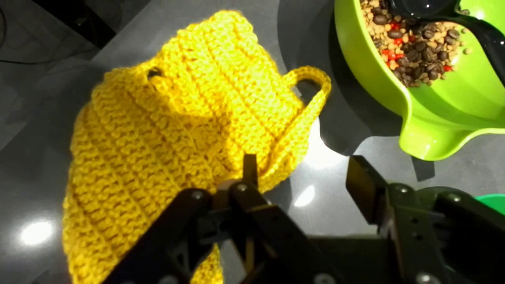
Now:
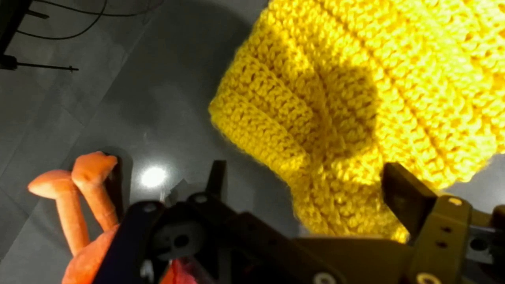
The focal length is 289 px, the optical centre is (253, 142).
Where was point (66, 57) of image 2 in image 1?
out of view
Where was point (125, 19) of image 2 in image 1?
[24, 62]
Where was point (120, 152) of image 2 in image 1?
out of view
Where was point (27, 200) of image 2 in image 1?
out of view
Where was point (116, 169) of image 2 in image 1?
out of view
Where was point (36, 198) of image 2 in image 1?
out of view
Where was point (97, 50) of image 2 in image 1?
out of view
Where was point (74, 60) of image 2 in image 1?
out of view
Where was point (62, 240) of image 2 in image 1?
out of view
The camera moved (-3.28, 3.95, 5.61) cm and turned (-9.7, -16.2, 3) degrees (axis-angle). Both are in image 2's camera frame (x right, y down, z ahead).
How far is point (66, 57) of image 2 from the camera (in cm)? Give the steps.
Match in image 1: out of view, so can't triangulate
Depth ≈ 125.7 cm
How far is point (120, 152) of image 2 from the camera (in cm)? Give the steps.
Match in image 1: out of view, so can't triangulate
Depth ≈ 24.6 cm
